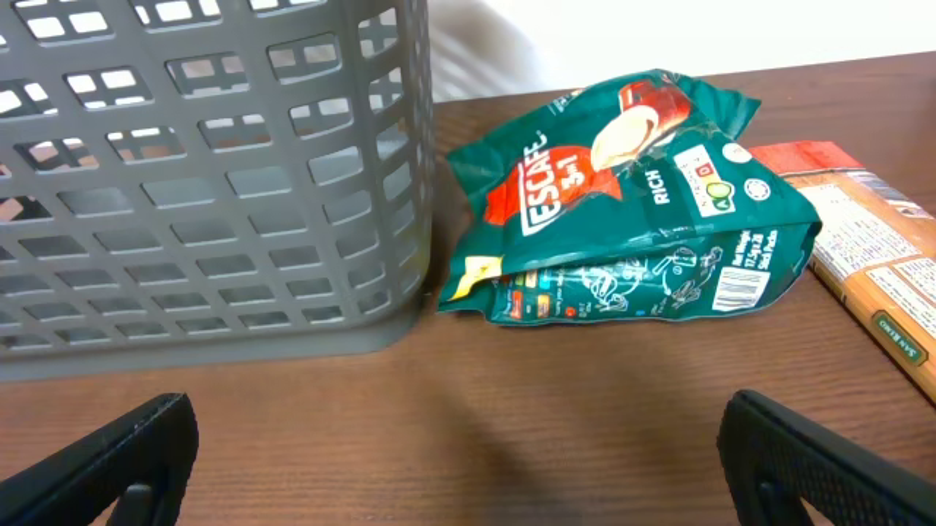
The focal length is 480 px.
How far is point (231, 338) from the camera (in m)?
0.282
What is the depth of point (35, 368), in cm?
30.9
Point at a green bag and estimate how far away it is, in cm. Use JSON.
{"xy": [638, 225], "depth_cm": 25.3}
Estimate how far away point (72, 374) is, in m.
0.314
